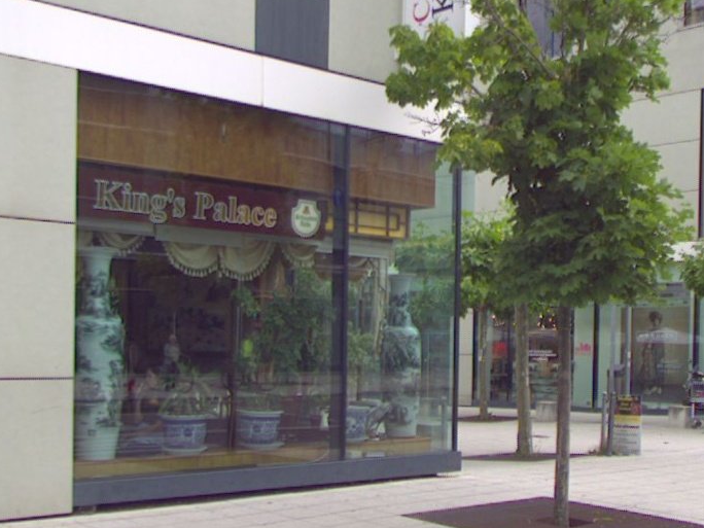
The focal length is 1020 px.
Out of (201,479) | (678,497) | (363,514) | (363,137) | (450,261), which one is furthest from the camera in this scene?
(450,261)

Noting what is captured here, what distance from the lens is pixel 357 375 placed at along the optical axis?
12130 mm

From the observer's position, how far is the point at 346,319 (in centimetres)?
1219

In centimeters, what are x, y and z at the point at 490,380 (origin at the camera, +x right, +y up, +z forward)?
(423, -343, 3111)

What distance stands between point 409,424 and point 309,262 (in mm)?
2136

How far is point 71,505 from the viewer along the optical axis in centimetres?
827

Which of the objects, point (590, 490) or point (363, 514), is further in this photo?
point (590, 490)

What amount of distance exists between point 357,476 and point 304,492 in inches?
32.1

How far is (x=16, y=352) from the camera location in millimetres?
8061

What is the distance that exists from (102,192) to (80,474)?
2332mm

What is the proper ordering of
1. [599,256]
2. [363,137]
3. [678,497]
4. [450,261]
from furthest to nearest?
[450,261]
[363,137]
[678,497]
[599,256]

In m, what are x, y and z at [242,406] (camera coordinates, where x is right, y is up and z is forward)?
(-1.08, -1.35, 9.97)

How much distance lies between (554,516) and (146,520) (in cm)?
349

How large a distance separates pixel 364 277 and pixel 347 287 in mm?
757

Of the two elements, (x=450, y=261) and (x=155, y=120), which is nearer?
(x=155, y=120)

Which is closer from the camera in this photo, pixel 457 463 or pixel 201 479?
pixel 201 479

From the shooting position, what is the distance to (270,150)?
33.1 ft

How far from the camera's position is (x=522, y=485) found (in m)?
10.4

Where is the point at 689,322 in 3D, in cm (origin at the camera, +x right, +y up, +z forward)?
(886, -150, 2692)

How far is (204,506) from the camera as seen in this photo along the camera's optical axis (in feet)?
28.9

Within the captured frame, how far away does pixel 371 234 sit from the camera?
37.4ft

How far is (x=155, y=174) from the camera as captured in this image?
9.22 m

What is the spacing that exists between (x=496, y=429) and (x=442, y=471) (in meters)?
9.37
